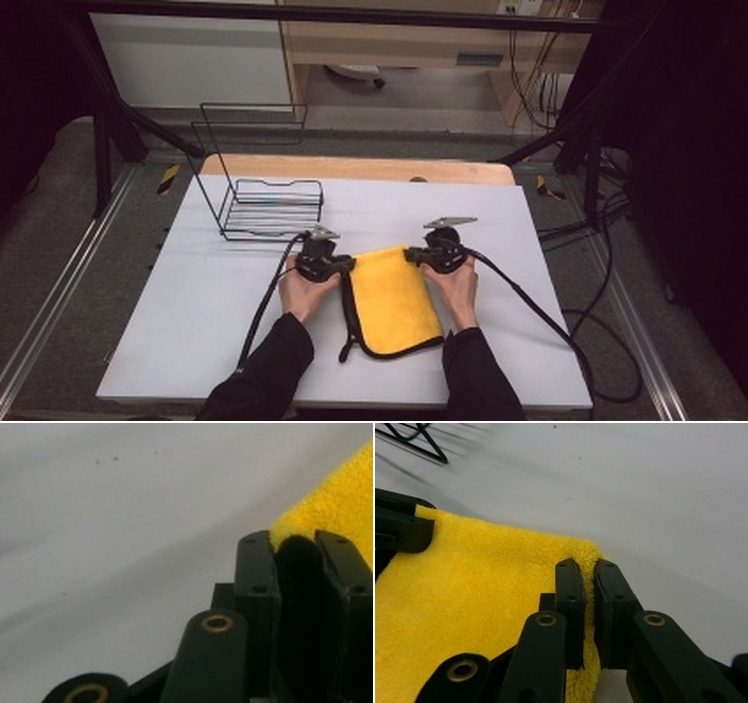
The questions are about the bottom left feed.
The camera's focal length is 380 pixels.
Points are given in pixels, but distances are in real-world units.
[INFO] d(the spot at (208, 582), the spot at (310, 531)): 0.04 m
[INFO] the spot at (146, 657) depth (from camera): 0.11 m
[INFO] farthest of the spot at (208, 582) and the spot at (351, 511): the spot at (208, 582)
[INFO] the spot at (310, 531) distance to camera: 0.10 m
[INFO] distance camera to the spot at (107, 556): 0.13 m
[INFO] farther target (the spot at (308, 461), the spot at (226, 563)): the spot at (308, 461)
